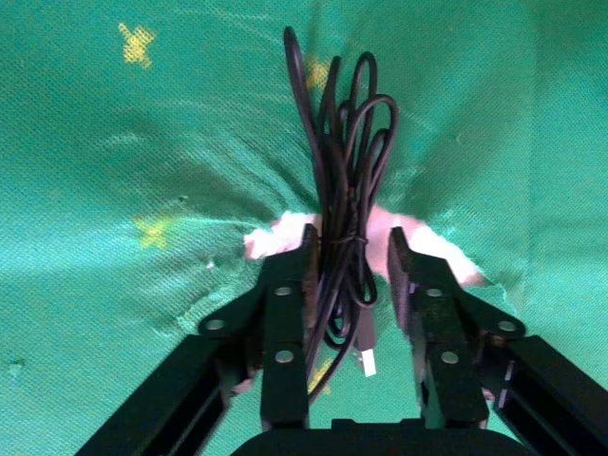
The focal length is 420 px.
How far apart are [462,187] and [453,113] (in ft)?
0.103

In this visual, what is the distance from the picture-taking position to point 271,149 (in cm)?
16.4

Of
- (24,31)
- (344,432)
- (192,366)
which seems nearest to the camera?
(344,432)

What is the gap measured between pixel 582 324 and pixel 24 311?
9.49 inches

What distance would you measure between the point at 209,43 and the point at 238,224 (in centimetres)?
6.9

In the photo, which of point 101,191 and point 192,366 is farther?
point 101,191

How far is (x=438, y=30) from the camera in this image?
166mm

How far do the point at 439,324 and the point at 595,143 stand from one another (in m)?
0.147

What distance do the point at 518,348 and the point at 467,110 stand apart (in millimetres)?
115

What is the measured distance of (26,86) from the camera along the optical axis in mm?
151

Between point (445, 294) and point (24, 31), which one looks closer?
point (445, 294)

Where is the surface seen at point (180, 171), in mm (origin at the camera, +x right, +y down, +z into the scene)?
(-47, -21, 160)

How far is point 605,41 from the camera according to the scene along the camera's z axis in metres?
0.175

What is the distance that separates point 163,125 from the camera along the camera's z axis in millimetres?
158

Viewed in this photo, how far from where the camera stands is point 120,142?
0.157 meters

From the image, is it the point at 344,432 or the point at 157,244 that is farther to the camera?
the point at 157,244

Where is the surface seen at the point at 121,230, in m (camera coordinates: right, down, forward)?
(-0.069, 0.001, 0.160)

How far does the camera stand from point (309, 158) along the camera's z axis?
0.166m

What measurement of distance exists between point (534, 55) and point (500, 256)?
0.289ft

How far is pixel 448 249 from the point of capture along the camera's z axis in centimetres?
17.7

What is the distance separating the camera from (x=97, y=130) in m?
0.155

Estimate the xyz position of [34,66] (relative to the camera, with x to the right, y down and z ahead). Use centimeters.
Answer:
(-9.5, -5.7, 15.1)

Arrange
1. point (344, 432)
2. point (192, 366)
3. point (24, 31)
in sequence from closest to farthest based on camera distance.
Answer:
point (344, 432), point (192, 366), point (24, 31)
